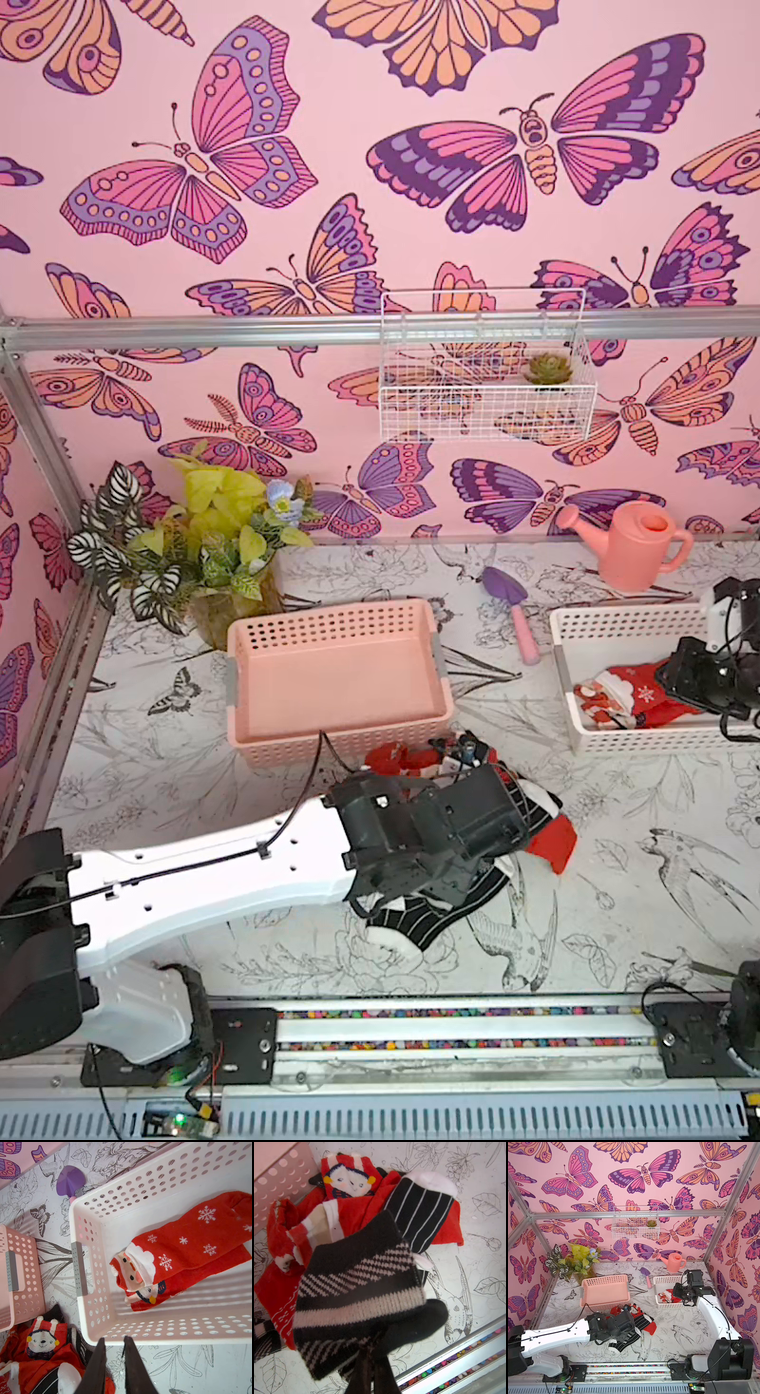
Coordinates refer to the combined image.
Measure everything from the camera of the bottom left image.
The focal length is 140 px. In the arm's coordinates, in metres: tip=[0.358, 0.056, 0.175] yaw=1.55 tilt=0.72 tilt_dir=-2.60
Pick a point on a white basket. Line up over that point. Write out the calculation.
White basket: pixel (156, 1177)
Spot straight below the gripper: (155, 1310)
Gap right in the image ≈ 0.016 m
Gap up in the image ≈ 0.184 m
Image right, in the arm's axes = (cos(yaw), sin(yaw)) = (cos(1.55), sin(1.55)) = (0.021, 1.000)
Image up, in the arm's axes = (-sin(yaw), cos(yaw)) = (-1.000, 0.021)
Move = gap right × image right + gap up × image up = 0.016 × (0.021, 1.000) + 0.184 × (-1.000, 0.021) = (-0.184, 0.020) m
Goal = tip + move = (0.358, 0.056) + (-0.184, 0.020) = (0.174, 0.076) m
Length of the move = √((-0.184)² + 0.020²) = 0.185 m
Lined up before moving (within 0.02 m)? 0.185 ≥ 0.02, so no
